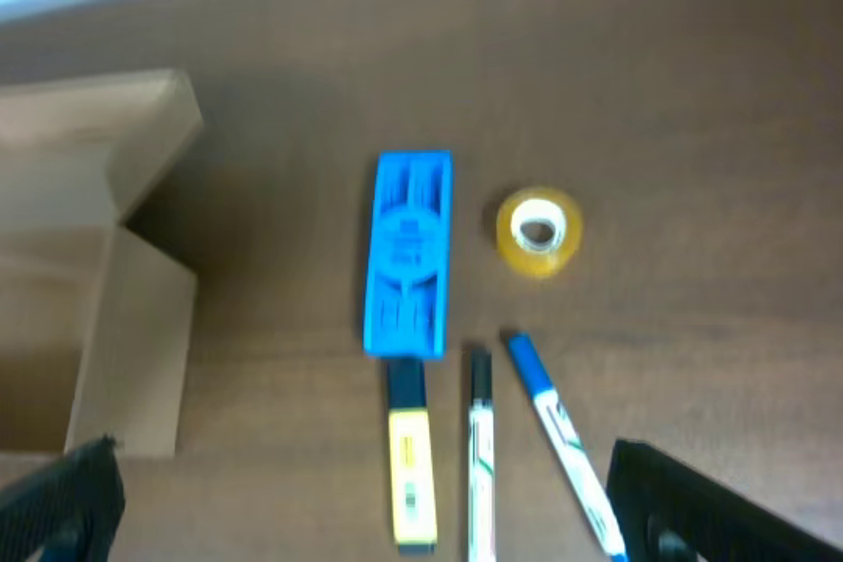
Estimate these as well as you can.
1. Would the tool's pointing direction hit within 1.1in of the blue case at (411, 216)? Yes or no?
No
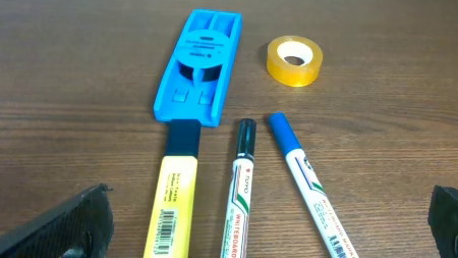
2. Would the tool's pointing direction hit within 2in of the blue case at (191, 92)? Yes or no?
No
